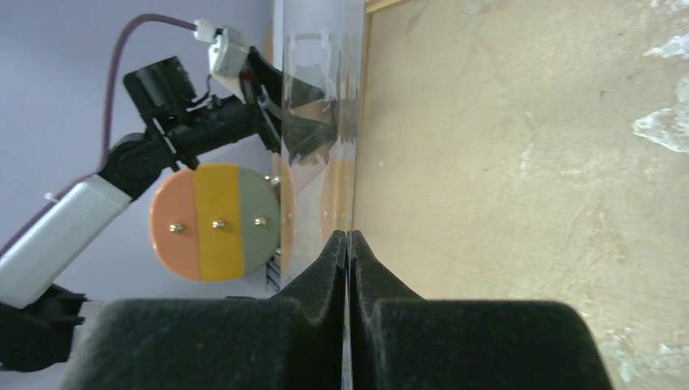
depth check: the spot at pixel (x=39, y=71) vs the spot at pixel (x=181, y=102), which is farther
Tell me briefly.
I think the spot at pixel (x=39, y=71).

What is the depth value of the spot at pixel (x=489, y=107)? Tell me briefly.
270 mm from the camera.

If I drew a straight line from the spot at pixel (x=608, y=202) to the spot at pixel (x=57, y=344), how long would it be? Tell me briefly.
Looks like 582 mm.

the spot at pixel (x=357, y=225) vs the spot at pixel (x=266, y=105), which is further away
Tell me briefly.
That would be the spot at pixel (x=357, y=225).

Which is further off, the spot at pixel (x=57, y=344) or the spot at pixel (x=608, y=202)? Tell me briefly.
It would be the spot at pixel (x=57, y=344).

